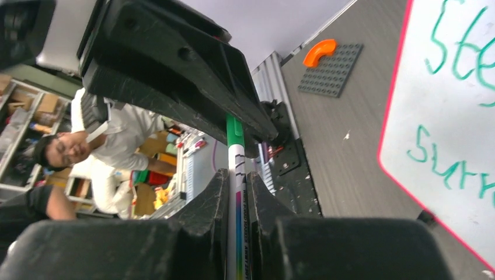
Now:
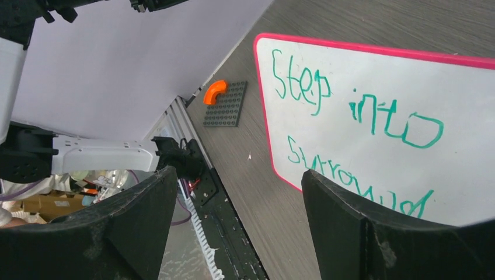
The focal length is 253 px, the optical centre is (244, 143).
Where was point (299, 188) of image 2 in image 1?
[410, 191]
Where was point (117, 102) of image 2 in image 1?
hidden
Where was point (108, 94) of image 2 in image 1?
hidden
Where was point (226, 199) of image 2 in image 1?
[308, 177]
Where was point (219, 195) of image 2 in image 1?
[301, 170]
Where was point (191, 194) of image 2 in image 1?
[269, 160]
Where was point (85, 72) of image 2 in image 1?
hidden
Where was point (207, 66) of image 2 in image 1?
[314, 21]
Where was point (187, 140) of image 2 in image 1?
[277, 103]
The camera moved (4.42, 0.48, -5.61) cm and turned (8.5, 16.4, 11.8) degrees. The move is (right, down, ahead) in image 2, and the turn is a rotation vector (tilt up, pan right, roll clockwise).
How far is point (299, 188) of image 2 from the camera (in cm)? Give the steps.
Same point in image 1: (410, 191)
Lens distortion: small
Without the rotation = (410, 191) rotated by (-8.5, -16.4, -11.8) degrees = (333, 197)
Disparity in x = 333 - 299 = 34 px
Pixels from centre = 333 - 244 = 89 px
Depth = (focal length · move right - pixels from centre · move ahead) / disparity = (253 · 4.42 - 89 · (-5.61)) / 34 = (1118.26 - (-499.29)) / 34 = 1617.55 / 34 = 47.6 cm
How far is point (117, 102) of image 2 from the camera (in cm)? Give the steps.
Same point in image 1: hidden, so can't triangulate
Depth ≈ 79.4 cm
